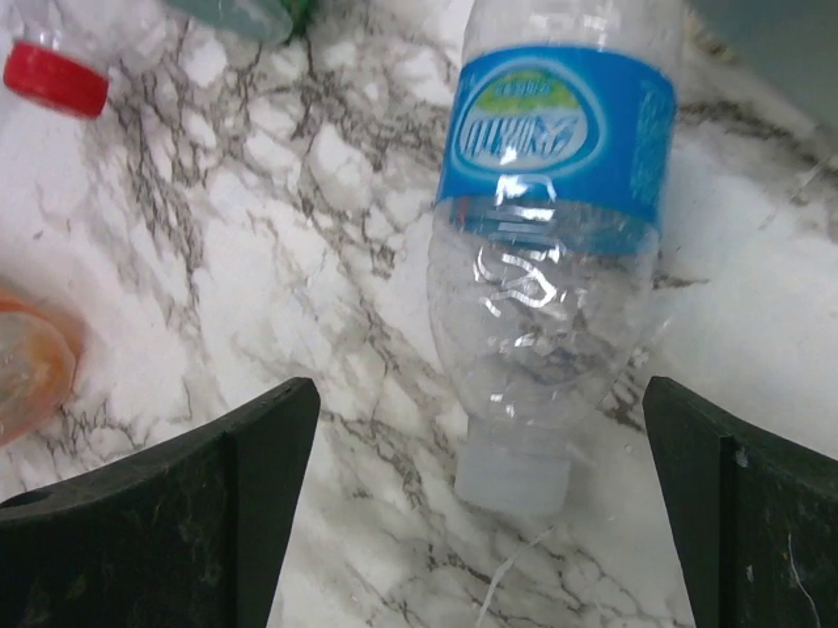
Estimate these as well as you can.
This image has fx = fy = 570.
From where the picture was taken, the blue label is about 13.4cm away.
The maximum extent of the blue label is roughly 5.7cm.
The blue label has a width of 3.8cm.
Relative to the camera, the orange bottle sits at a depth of 22.0cm.
